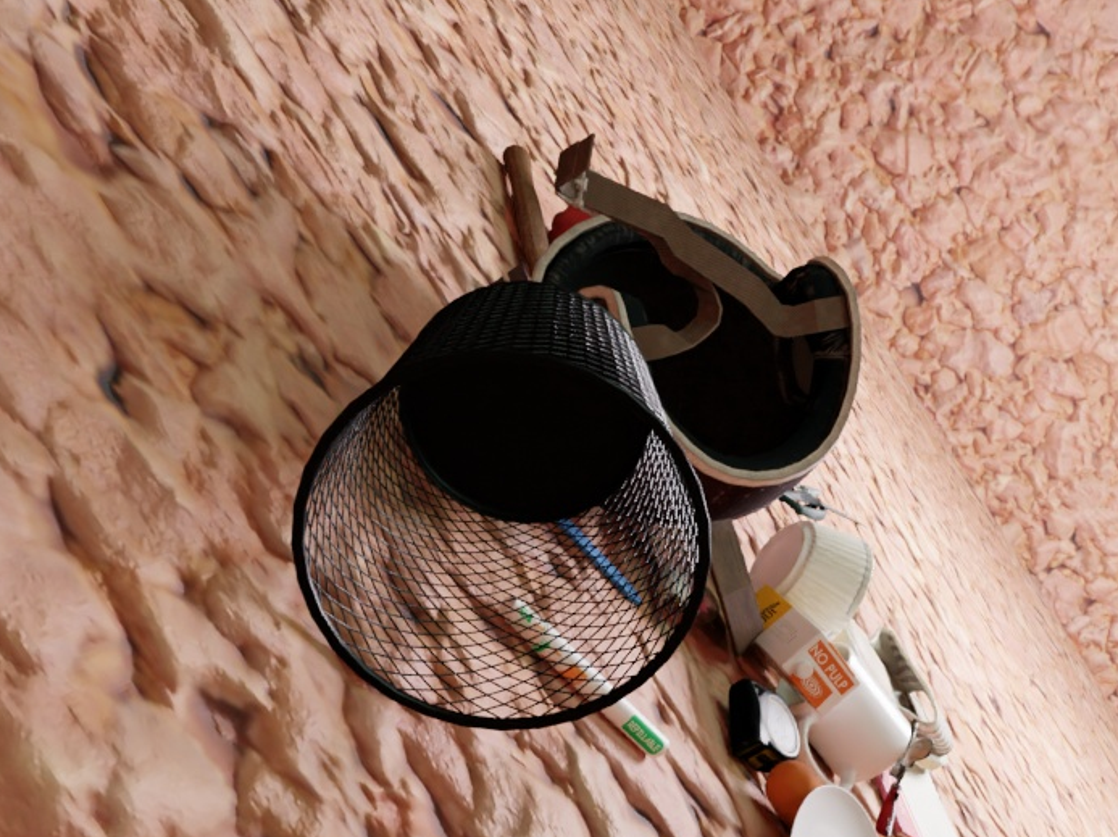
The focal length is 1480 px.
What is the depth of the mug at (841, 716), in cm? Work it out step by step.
Edge pixels: (815, 642), (881, 773)
Physical span: about 11.8 cm
Span in the image = sqrt((881 - 815)^2 + (773 - 642)^2) = 147 px
Distance = focal length * physical span / span in the image = 1480 * 11.8 / 147 = 118.8 cm
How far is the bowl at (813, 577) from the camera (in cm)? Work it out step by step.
Edge pixels: (752, 575), (871, 575)
Physical span: about 10.2 cm
Span in the image = 871 - 752 = 119 px
Distance = focal length * physical span / span in the image = 1480 * 10.2 / 119 = 126.9 cm
